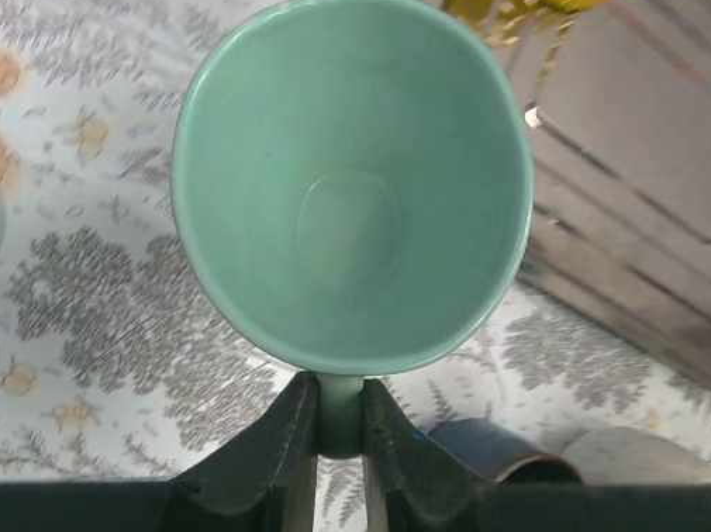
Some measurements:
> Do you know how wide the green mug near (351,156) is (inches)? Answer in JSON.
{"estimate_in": 3.4}
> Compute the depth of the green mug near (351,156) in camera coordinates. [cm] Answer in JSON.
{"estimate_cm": 17.3}
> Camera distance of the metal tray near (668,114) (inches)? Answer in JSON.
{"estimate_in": 13.8}
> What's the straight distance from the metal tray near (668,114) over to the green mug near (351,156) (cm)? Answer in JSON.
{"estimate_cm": 28.3}
